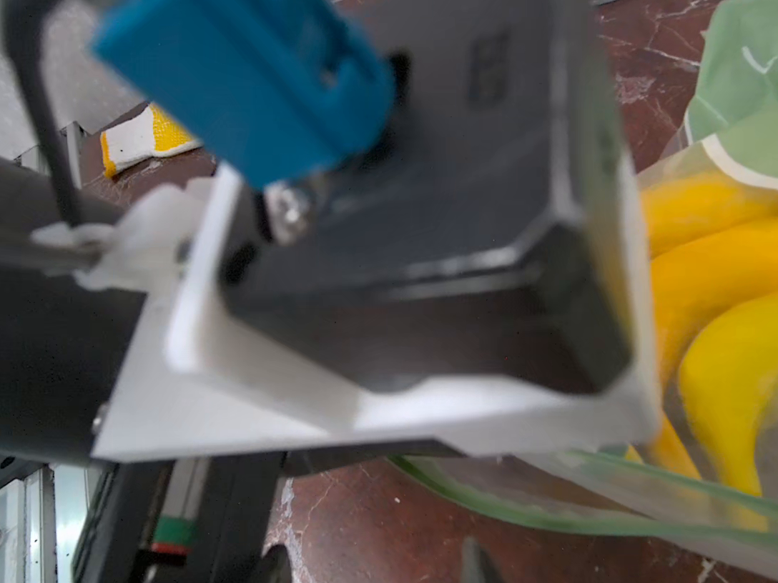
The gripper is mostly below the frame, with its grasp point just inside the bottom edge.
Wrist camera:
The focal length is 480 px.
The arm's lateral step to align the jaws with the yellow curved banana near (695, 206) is 130 millimetres to the right.
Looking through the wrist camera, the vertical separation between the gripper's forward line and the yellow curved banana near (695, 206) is 28 millimetres up.
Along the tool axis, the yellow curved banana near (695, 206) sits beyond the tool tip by 127 millimetres.
